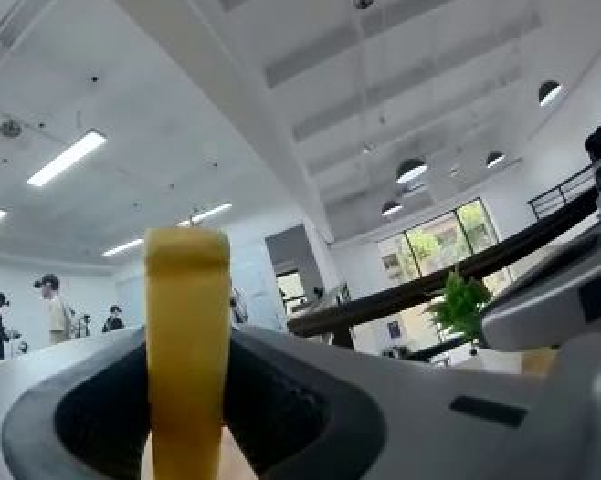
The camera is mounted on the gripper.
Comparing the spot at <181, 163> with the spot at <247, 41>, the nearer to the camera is the spot at <247, 41>.
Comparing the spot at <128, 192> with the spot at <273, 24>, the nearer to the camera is the spot at <273, 24>.
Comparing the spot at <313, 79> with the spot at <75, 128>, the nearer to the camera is the spot at <75, 128>.
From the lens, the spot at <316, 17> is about 2.70 meters away.
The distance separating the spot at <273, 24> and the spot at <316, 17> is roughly 0.56 meters.
